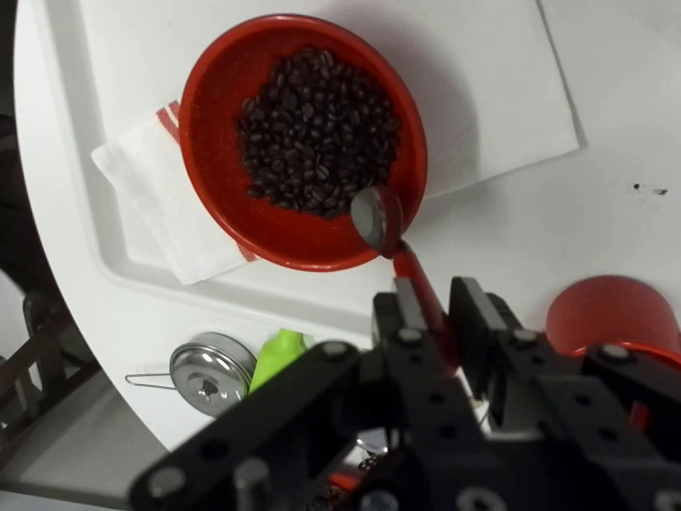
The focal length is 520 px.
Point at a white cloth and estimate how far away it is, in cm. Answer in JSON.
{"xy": [140, 158], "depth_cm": 41.9}
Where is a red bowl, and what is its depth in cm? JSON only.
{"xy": [303, 242], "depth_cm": 36.8}
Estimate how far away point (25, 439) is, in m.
1.23
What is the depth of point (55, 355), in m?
1.22
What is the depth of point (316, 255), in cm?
35.7
